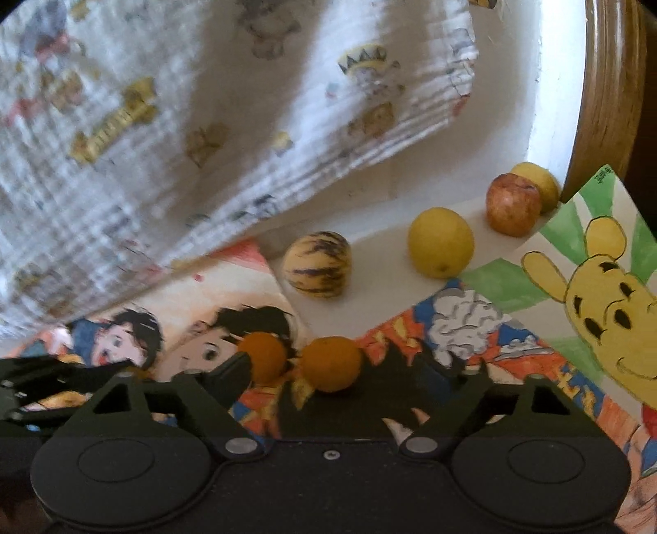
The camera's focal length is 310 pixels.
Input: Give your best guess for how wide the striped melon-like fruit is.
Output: The striped melon-like fruit: about 54 millimetres.
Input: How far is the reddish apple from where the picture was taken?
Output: The camera is 260 millimetres from the reddish apple.
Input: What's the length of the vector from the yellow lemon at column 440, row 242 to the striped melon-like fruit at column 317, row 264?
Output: Roughly 96 millimetres.
